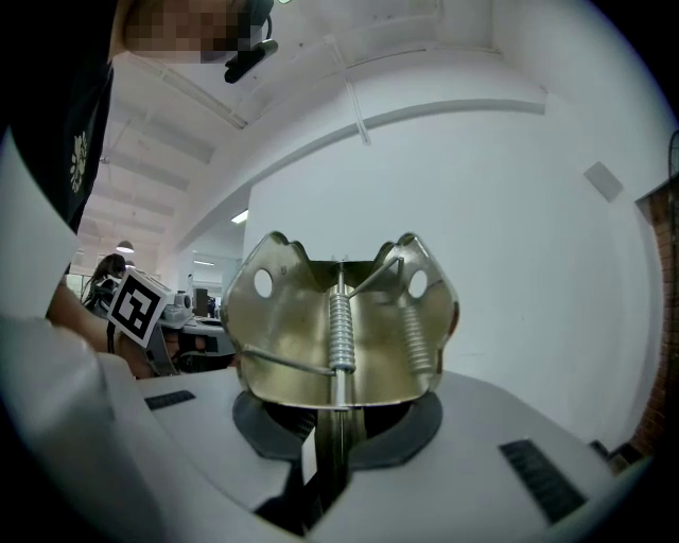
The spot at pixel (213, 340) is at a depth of 14cm.
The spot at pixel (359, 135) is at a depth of 83cm.
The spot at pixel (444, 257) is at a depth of 57cm.
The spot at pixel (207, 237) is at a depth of 397cm.
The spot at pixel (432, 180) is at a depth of 62cm.
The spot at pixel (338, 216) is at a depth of 81cm.
